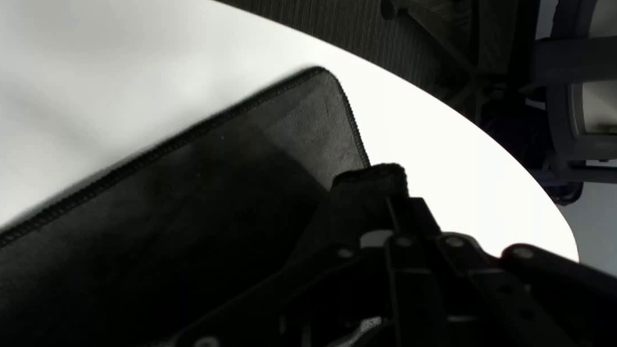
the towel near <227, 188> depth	0.228 metres
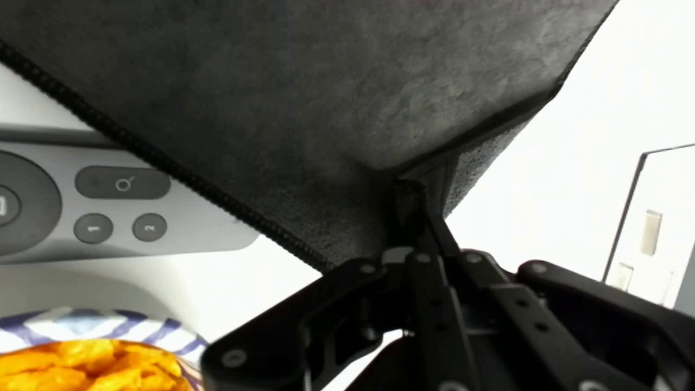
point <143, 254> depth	0.168 metres
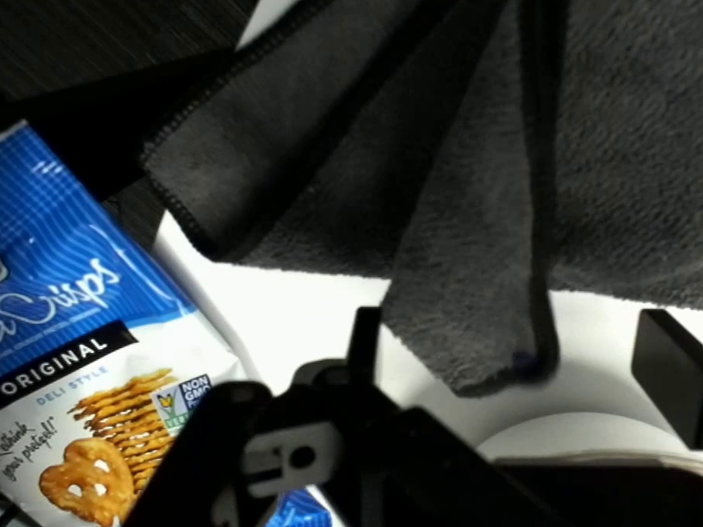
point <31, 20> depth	0.938 metres
